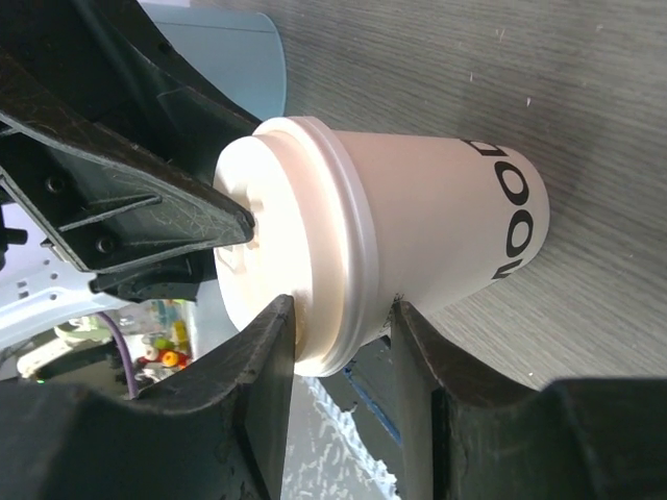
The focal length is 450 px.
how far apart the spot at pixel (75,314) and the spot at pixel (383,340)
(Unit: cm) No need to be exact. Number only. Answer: 28
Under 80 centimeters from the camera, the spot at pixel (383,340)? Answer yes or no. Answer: yes
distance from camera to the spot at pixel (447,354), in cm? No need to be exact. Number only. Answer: 9
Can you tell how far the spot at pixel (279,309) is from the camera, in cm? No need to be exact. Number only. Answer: 13
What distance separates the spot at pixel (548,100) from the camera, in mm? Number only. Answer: 179
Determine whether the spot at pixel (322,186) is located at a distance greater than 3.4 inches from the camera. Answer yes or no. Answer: yes
